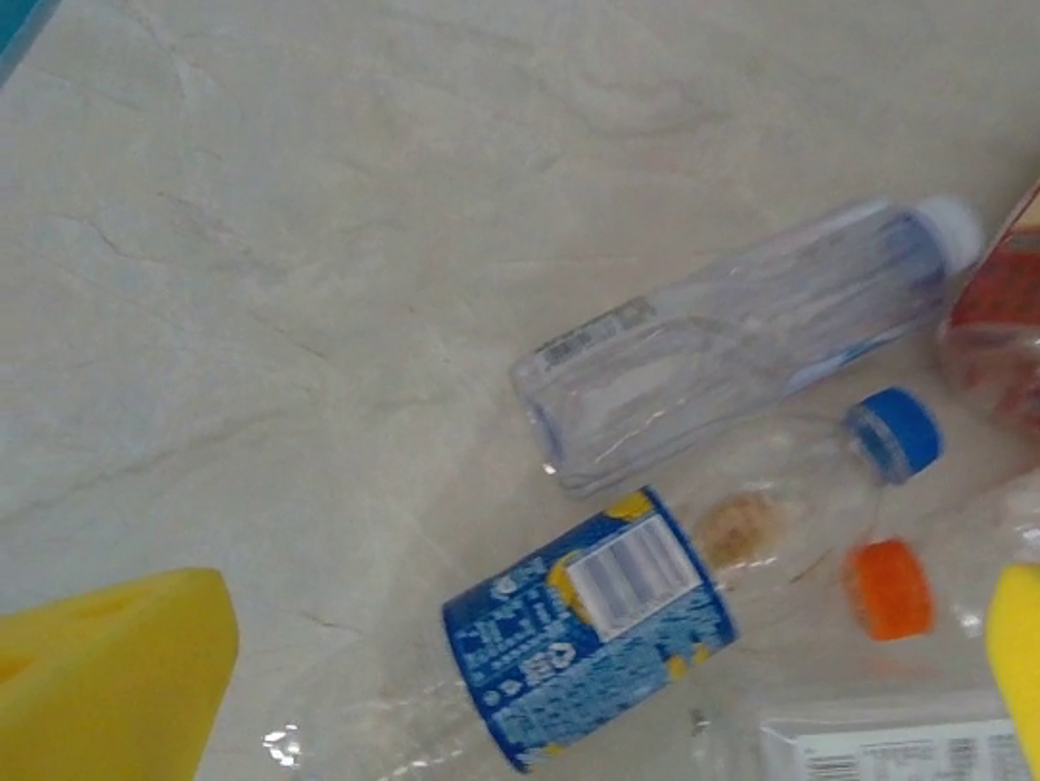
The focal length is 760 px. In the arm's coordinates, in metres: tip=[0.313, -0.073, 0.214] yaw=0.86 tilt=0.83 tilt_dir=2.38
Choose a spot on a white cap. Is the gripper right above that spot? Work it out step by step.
White cap: at (948, 219)
Going straight down, the gripper lands at: (581, 616)
Offset right in the image ≈ 0.136 m
Offset up in the image ≈ 0.135 m
Image right, in the arm's axes = (cos(yaw), sin(yaw)) = (cos(0.86), sin(0.86)) = (0.652, 0.758)
Image up, in the arm's axes = (-sin(yaw), cos(yaw)) = (-0.758, 0.652)
Move = offset right × image right + offset up × image up = 0.136 × (0.652, 0.758) + 0.135 × (-0.758, 0.652) = (-0.014, 0.191) m
Goal = tip + move = (0.313, -0.073) + (-0.014, 0.191) = (0.299, 0.118) m
Length of the move = √((-0.014)² + 0.191²) = 0.192 m
Lined up (within 0.02 m)? 0.192 ≥ 0.02, so no
